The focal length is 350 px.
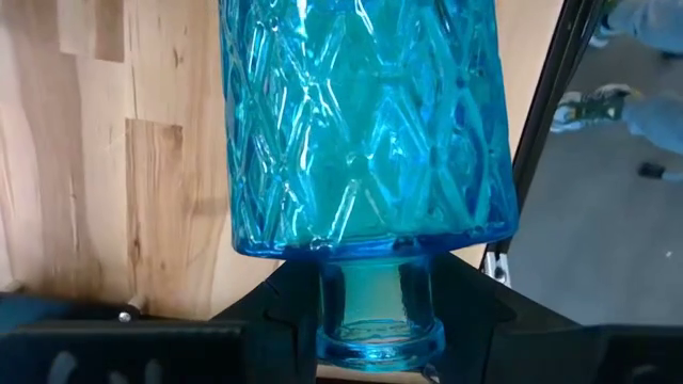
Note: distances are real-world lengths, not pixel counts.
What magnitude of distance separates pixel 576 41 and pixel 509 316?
11.54 inches

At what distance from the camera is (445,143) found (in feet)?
0.23

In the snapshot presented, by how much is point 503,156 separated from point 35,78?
326 millimetres

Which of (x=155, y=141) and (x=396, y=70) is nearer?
(x=396, y=70)

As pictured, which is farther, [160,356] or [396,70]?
[396,70]

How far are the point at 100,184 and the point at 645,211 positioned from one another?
1642mm

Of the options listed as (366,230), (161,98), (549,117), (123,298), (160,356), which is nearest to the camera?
(160,356)

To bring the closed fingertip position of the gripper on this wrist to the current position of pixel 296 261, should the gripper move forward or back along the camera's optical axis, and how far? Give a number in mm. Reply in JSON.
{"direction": "back", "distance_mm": 26}

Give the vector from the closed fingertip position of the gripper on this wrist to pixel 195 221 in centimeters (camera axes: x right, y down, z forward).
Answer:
(-13.7, 0.4, 18.5)

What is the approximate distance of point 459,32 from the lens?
0.235 feet

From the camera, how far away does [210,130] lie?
0.27m

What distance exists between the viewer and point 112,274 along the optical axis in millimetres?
306

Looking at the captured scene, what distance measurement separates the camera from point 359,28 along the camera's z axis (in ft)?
0.21

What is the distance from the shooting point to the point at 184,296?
1.040 feet

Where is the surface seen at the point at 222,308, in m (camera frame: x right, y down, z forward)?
(-0.114, 0.107, 0.324)

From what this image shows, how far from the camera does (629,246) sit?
4.293ft

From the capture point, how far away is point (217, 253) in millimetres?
306

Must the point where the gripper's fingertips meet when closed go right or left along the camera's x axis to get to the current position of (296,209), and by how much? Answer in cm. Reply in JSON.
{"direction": "left", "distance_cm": 1.9}

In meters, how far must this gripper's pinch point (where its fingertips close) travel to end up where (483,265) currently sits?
0.26

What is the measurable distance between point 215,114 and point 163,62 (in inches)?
2.01

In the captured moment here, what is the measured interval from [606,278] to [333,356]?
167.5cm

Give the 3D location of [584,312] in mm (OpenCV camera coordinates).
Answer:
(982, 479, 1395)

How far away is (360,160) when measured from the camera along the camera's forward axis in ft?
0.21

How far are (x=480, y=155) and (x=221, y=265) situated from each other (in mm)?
283

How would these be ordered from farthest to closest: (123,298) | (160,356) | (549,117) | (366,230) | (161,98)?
1. (123,298)
2. (549,117)
3. (161,98)
4. (366,230)
5. (160,356)

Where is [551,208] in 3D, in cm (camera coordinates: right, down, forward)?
(74.8, 4.9, 123.8)

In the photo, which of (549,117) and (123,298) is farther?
(123,298)
